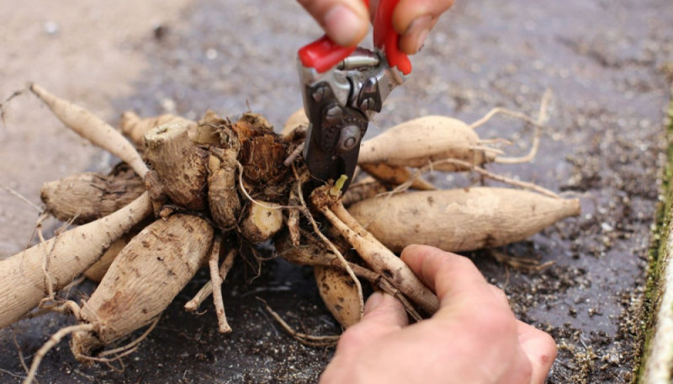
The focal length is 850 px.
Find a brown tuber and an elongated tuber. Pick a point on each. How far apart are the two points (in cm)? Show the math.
Brown tuber: at (144, 280), depth ~ 44.1 cm
Elongated tuber: at (461, 217), depth ~ 50.8 cm
Offset in the image plane ~ 17.6 cm
Depth offset = 50.8 - 44.1 = 6.7 cm
Total distance = sqrt(offset in the image plane**2 + depth offset**2) = sqrt(17.6**2 + 6.7**2) = 18.8 cm
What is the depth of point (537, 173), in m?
0.623
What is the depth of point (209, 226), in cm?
47.2
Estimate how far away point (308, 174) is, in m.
0.472
